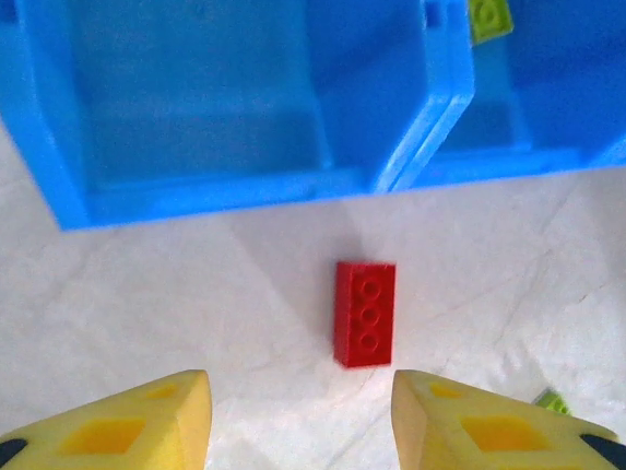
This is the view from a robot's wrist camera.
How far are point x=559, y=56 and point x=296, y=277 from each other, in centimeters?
21.8 centimeters
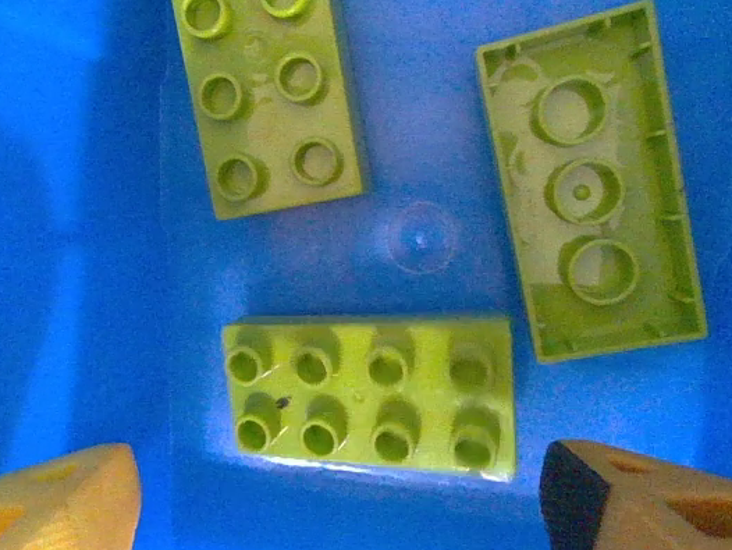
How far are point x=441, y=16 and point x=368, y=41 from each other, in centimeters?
1.7 centimeters
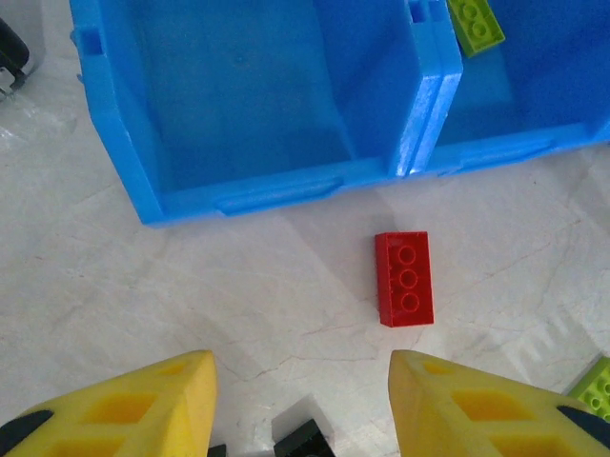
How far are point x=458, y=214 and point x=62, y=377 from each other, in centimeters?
29.6 centimeters
